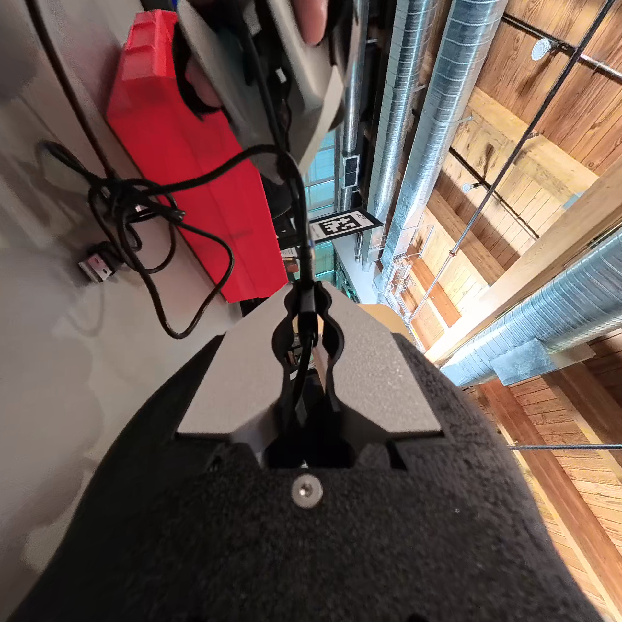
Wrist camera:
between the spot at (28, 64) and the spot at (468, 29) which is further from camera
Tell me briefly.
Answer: Farther: the spot at (468, 29)
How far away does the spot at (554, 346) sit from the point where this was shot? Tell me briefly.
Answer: 2.03 m or so.
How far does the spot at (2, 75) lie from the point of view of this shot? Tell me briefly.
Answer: It's roughly 0.12 m from the lens.
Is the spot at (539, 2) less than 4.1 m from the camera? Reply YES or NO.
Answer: YES
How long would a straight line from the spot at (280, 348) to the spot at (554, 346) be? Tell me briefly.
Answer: The distance is about 2.72 m.
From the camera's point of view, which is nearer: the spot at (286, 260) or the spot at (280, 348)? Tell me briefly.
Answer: The closer one is the spot at (280, 348).
